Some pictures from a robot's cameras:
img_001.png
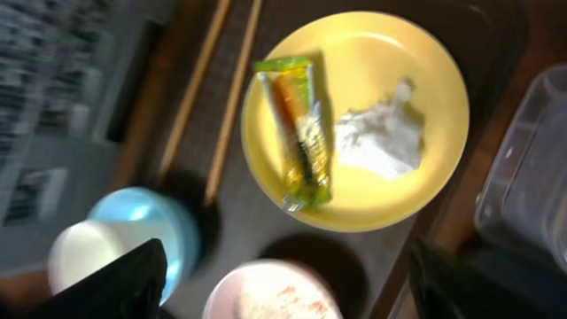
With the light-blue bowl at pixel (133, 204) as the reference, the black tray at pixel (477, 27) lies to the right in the picture.
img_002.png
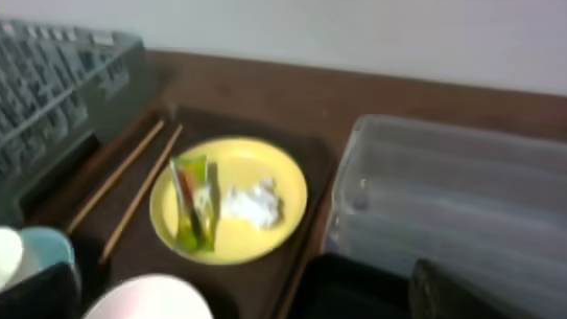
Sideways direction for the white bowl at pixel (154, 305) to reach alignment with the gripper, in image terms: right.
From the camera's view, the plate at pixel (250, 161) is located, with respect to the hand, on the right.
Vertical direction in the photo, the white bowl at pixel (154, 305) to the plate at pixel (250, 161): up.
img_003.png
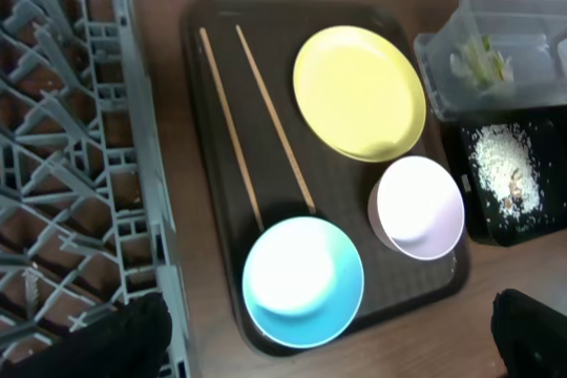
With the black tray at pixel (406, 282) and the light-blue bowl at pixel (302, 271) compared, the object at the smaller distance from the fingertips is the light-blue bowl.
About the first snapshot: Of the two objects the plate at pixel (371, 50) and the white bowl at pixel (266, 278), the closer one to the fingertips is the white bowl.
